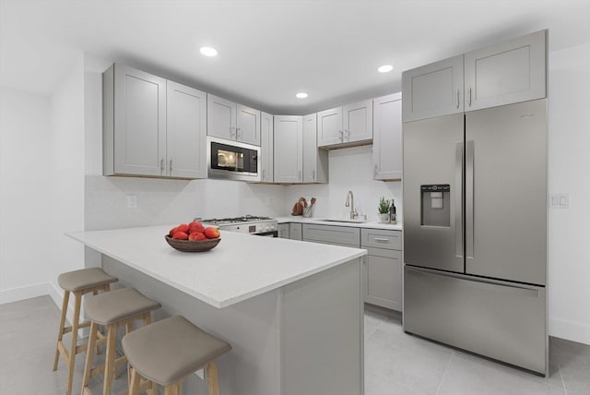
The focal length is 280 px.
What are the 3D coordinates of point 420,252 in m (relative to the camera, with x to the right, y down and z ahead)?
(1.06, 0.46, 2.40)

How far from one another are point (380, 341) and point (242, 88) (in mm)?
2951

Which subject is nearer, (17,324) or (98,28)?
(98,28)

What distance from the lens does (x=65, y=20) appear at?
2.02 metres

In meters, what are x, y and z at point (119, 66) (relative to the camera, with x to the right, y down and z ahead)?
(-1.48, -1.10, 2.39)

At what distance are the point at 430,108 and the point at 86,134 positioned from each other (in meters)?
2.93

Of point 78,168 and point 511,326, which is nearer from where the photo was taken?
point 511,326

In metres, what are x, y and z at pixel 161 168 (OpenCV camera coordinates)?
(-1.25, -0.27, 2.67)

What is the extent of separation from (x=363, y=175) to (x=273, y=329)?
2927mm

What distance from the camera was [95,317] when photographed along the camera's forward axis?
148 cm

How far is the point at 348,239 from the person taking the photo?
10.4ft

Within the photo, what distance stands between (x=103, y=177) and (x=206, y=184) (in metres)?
1.12

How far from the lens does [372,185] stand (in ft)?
12.0

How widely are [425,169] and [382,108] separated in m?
1.10

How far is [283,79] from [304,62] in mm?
463

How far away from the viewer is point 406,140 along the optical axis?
249 cm

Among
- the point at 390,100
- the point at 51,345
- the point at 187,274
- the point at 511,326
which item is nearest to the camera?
the point at 187,274

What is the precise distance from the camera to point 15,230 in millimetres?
3379

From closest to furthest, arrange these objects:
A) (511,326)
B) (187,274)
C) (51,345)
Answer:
(187,274) → (511,326) → (51,345)

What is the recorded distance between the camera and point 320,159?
3883 millimetres

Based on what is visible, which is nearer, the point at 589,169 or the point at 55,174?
the point at 589,169

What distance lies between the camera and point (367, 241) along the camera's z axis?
302cm

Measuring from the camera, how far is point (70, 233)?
7.50 feet
